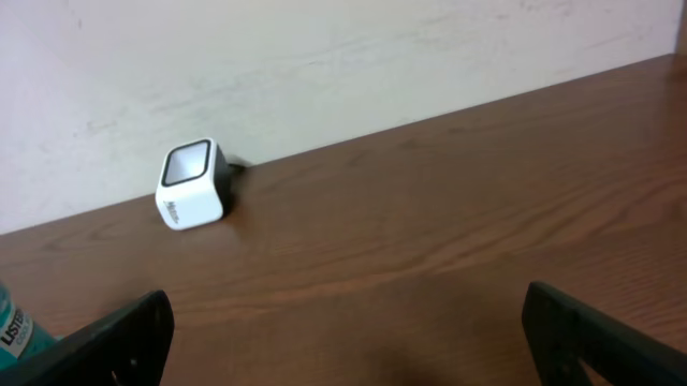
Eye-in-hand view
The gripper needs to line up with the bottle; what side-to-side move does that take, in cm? left 25 centimetres
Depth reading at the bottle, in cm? around 28 centimetres
